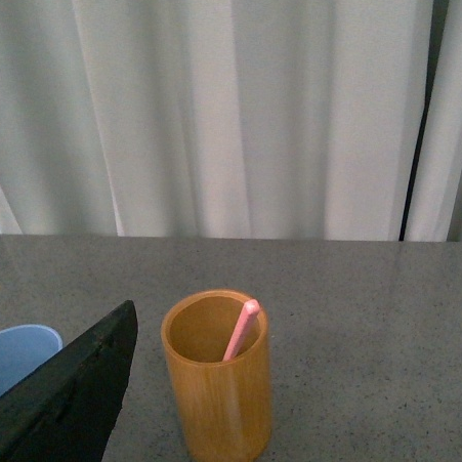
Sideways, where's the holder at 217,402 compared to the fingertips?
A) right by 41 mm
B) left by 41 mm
B) left by 41 mm
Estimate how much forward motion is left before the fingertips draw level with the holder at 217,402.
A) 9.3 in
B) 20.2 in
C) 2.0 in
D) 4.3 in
D) 4.3 in
